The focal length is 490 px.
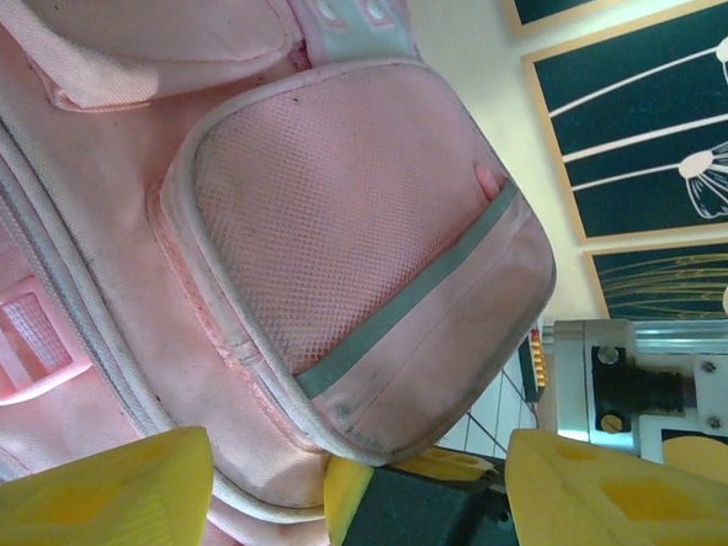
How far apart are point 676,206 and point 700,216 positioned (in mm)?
35

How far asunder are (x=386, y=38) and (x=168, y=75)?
6.34 inches

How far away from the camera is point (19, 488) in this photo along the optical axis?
0.066 meters

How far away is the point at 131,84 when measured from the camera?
152 mm

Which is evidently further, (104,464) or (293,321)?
(293,321)

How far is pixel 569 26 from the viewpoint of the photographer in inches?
18.48

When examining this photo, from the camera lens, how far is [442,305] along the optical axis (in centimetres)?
21.0

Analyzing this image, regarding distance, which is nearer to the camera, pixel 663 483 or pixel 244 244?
pixel 663 483

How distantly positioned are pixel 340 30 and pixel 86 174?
6.05 inches

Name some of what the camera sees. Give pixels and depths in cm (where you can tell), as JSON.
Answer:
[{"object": "grey band", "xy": [414, 290]}, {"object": "backpack", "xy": [329, 221], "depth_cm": 18.0}]

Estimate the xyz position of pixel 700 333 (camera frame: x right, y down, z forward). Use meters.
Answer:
(0.561, 0.101, 0.820)

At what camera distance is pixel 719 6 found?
0.428 metres

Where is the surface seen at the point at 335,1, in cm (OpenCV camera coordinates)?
(-1.5, -14.1, 25.3)

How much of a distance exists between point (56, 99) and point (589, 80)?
516 millimetres

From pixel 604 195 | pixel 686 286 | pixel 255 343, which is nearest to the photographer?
pixel 255 343

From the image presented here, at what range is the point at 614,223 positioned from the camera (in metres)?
0.679

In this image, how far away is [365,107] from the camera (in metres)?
0.215

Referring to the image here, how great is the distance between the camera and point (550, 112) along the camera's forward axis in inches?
21.82
